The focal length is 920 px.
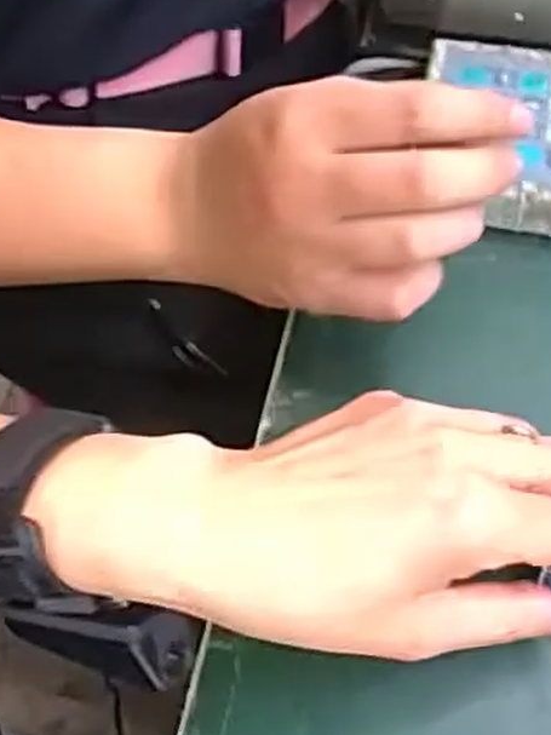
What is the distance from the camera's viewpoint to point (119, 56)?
0.499 metres

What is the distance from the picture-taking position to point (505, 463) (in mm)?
281

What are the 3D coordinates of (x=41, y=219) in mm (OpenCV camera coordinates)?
(-99, -64, 394)

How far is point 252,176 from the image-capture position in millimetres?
344

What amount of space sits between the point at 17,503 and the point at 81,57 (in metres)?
0.291

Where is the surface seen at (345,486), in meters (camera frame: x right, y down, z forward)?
(0.021, 0.034, 0.274)

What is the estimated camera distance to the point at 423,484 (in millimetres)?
268

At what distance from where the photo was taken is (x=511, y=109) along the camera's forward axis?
0.328 m

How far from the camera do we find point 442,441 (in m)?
0.276

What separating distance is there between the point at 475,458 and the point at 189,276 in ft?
0.599

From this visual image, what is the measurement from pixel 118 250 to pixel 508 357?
174 mm

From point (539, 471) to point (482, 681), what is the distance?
3.33 inches

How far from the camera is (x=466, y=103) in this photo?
320 mm

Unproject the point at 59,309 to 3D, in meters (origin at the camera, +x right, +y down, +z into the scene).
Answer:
(-0.137, -0.039, 0.596)

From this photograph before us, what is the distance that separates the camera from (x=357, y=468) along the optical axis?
0.278 metres

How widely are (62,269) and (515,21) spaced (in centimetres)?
25.3

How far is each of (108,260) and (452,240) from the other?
0.161 meters

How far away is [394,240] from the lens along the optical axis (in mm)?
322
